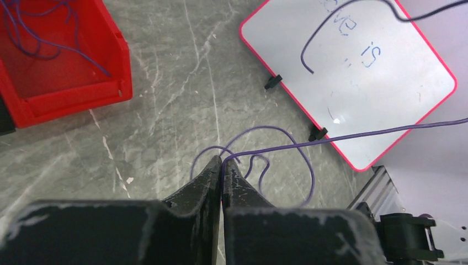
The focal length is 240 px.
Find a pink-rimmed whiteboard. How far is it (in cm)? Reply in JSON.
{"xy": [382, 80], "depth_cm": 50.8}
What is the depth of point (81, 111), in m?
0.293
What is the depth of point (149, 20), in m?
0.391
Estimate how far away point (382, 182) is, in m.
0.669
